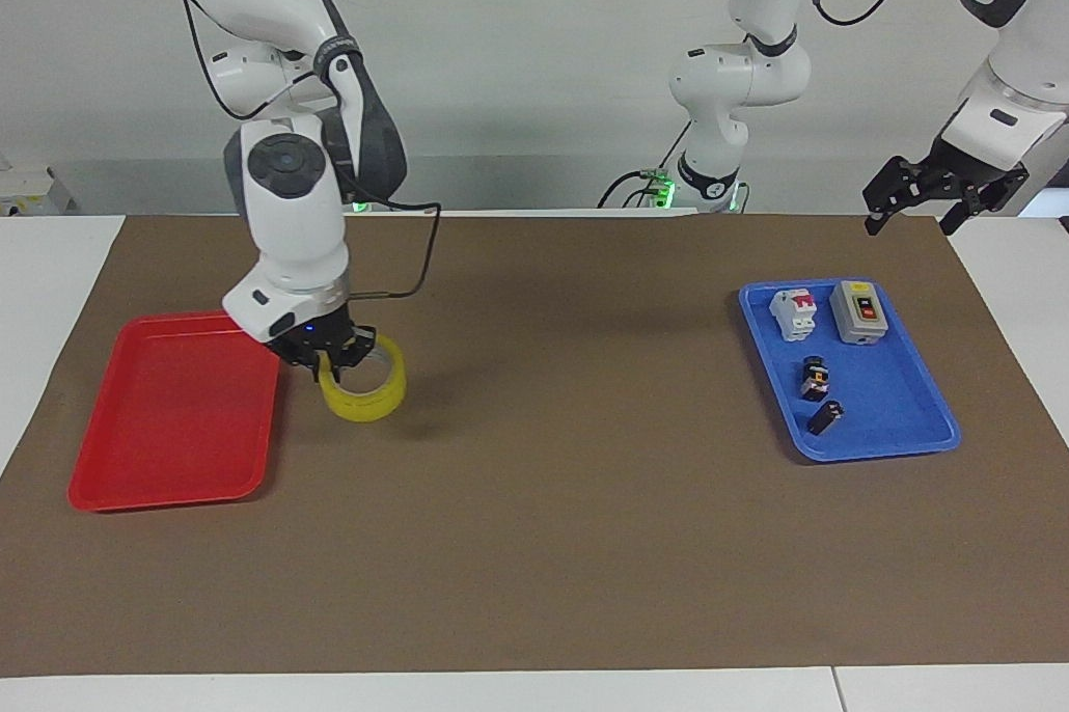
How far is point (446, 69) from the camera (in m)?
1.663
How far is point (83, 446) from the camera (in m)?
0.915
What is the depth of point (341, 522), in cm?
88.5
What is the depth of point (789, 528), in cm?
89.1
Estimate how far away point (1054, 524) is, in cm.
90.8
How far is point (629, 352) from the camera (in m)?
1.067
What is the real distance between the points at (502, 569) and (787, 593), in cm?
37.7
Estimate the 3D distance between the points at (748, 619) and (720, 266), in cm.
61.2
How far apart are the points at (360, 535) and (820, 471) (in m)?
0.672
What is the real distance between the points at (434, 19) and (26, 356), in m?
1.129
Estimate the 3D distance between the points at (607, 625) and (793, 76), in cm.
95.3
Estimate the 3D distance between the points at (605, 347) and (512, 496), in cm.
30.7
